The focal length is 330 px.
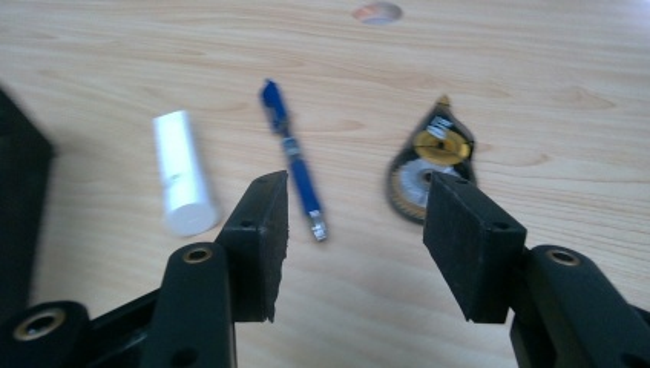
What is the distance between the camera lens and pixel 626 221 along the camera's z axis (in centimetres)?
17.3

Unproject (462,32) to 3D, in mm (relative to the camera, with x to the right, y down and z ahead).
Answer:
(124, -136, 297)

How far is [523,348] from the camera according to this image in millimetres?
66

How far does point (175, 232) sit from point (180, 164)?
39mm

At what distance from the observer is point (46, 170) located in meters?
0.218

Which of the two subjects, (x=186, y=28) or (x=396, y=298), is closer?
(x=396, y=298)

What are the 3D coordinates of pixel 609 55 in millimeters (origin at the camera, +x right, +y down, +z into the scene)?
(226, -102, 262)

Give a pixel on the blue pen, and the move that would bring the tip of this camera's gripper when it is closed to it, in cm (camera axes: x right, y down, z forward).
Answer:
[295,157], offset (-2.6, -2.5, 9.2)

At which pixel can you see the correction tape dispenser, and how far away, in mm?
(431, 157), 189 mm

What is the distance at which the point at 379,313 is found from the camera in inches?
6.04

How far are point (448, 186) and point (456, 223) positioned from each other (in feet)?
0.038

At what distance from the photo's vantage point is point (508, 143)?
212mm

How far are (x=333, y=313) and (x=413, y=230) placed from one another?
6.1 centimetres

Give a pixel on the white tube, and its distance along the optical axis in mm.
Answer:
(183,174), 185 mm

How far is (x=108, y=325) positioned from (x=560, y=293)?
8.2 centimetres

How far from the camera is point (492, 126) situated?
22.2 cm

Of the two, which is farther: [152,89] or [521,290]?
[152,89]

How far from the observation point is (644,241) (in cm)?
16.6

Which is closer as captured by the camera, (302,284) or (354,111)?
(302,284)

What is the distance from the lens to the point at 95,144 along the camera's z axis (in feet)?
0.782
